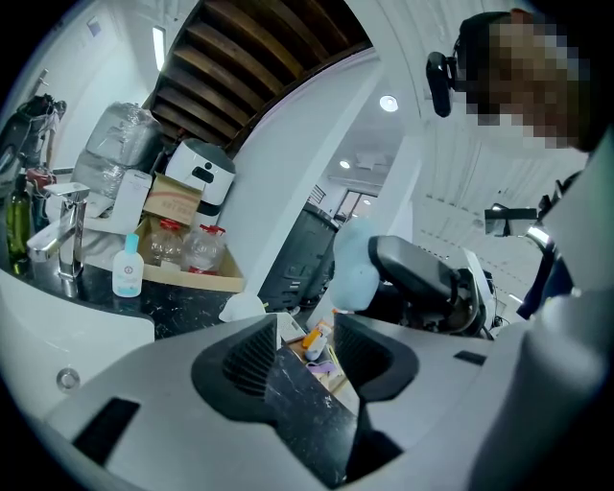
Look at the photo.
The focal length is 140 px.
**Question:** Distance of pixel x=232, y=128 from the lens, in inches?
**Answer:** 56.1 inches

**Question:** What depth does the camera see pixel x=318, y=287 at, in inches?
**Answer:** 64.0 inches

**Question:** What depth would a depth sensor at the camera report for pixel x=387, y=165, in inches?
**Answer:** 160.4 inches

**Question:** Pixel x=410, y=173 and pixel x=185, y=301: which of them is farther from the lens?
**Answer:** pixel x=410, y=173

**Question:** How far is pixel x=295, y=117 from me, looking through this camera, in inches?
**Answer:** 38.6 inches

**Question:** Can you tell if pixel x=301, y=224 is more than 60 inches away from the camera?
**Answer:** no

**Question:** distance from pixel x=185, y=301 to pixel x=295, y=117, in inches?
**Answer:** 55.4 inches

